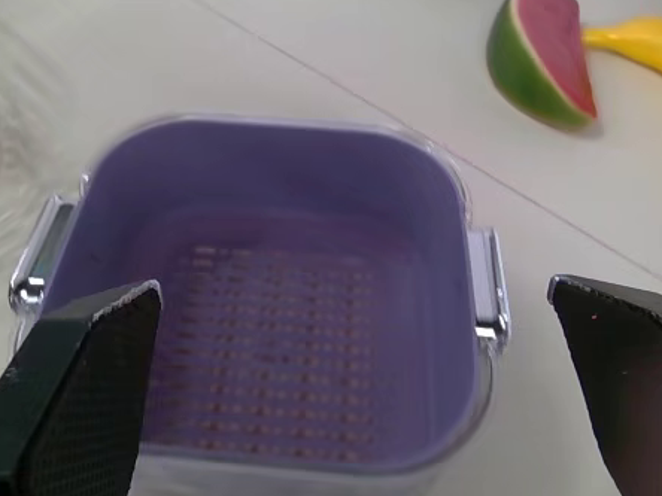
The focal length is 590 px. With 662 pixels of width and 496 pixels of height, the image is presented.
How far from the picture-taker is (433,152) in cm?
23.1

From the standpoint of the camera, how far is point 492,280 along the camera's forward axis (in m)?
0.198

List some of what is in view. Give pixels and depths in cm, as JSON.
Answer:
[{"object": "colander", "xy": [278, 310], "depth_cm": 26.0}]

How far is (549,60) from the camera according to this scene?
37.6 cm

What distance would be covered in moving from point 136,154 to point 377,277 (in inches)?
4.60

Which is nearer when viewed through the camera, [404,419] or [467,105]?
[404,419]

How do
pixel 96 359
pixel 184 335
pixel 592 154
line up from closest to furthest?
1. pixel 96 359
2. pixel 184 335
3. pixel 592 154

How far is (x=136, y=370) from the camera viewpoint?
0.083 metres

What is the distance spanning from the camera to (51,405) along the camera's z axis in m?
0.059

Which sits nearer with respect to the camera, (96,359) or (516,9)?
(96,359)

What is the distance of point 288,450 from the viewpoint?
0.220 m

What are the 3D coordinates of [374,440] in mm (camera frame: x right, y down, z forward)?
(16, 74, 224)

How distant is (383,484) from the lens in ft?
0.497

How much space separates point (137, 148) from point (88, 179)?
2.8 centimetres

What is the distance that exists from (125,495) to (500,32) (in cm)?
38.9

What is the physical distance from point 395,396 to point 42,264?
141 mm

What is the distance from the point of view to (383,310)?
10.14 inches

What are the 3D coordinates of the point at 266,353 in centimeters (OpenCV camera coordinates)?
(-2.8, 4.5, 24.7)
